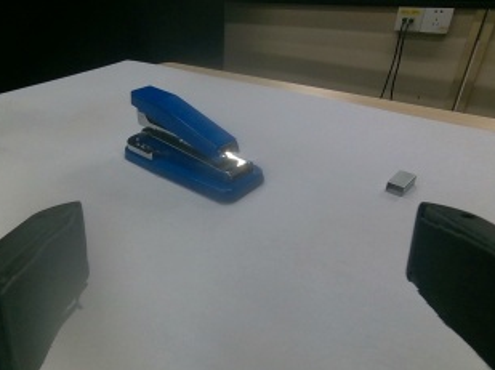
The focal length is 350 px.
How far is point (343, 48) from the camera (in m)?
1.410
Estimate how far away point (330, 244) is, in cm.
21.5
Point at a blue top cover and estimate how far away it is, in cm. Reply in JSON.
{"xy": [169, 111], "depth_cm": 28.2}
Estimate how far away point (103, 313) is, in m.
0.179
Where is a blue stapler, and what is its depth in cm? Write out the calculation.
Pixel: (183, 148)
Edge pixels: (174, 181), (206, 118)
Size in pixels = sqrt((206 - 174)**2 + (181 - 118)**2) = 71 px
Real size ~ 5.6 cm
Distance from the camera = focal length * real size / size in pixels = 350 * 5.6 / 71 = 27.6 cm
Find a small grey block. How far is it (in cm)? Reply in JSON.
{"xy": [402, 180], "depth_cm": 25.9}
